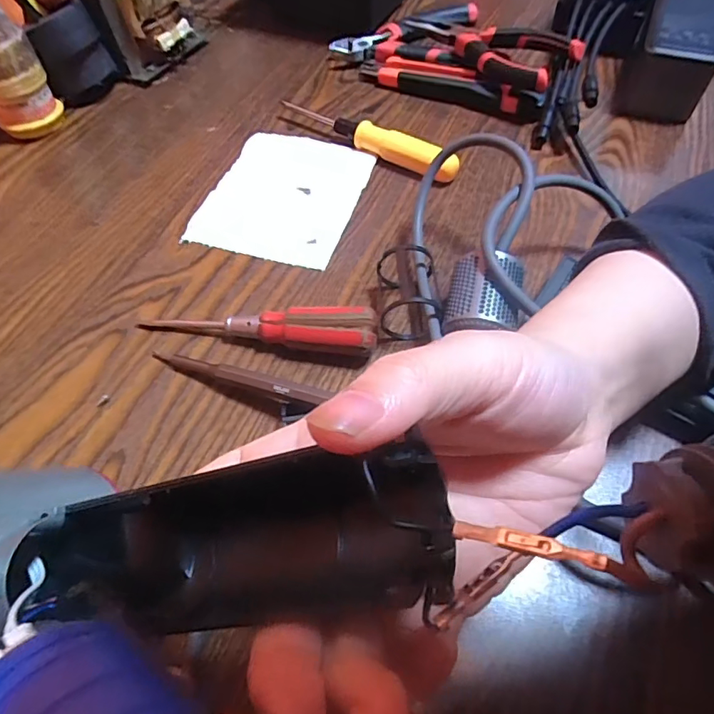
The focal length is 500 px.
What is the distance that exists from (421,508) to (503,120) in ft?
1.234

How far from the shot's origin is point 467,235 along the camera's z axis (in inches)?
13.11

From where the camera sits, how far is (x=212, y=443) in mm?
255

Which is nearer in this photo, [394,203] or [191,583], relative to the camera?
[191,583]

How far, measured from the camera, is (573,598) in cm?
20.6

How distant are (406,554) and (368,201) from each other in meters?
0.289

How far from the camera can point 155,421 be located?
10.33 inches

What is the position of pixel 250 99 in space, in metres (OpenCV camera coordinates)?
(-0.092, -0.222, 0.432)

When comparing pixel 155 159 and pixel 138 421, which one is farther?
pixel 155 159

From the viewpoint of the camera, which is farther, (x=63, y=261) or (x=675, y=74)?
(x=675, y=74)

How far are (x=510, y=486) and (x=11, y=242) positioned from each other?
0.360m

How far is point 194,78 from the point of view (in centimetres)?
45.8

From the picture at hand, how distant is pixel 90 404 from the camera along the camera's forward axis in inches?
10.58

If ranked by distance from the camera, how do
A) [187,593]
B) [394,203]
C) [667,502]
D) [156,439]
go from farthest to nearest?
[394,203], [156,439], [187,593], [667,502]

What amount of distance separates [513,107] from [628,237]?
23.4cm

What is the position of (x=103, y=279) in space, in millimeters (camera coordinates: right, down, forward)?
(-163, -49, 320)

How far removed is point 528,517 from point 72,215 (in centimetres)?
36.1

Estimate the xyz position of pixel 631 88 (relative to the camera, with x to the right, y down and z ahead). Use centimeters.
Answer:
(21.7, -21.2, 39.4)

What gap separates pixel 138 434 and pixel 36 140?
30.2 centimetres

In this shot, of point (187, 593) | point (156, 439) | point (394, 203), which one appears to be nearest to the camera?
point (187, 593)

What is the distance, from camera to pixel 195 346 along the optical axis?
0.288 m

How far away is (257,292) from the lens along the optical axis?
0.311 meters

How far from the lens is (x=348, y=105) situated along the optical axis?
16.55 inches
